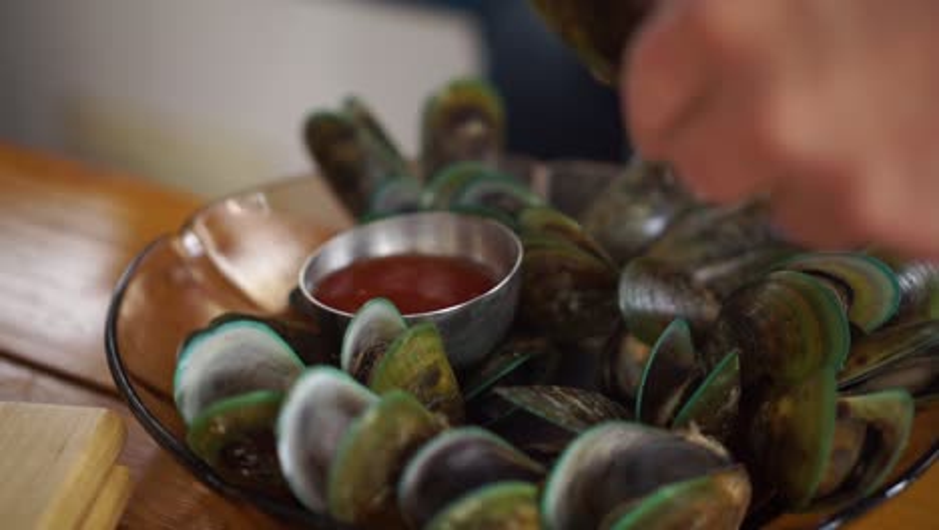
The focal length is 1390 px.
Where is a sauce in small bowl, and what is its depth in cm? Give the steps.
Position in the image: (422, 278)
Edges: (301, 270), (518, 286)
Size in the image = √((518 − 301)² + (286 − 270)²) = 218 px
True size ≈ 6.5 cm
Depth = focal length × true size / size in the image = 1390 × 6.5 / 218 = 41.4 cm
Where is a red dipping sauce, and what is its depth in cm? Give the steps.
Position in the image: (406, 282)
Edges: (316, 290), (494, 278)
Size in the image = √((494 − 316)² + (290 − 278)²) = 178 px
True size ≈ 5.3 cm
Depth = focal length × true size / size in the image = 1390 × 5.3 / 178 = 41.4 cm
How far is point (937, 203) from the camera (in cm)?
27.3
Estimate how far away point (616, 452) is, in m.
0.323
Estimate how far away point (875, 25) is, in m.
0.271
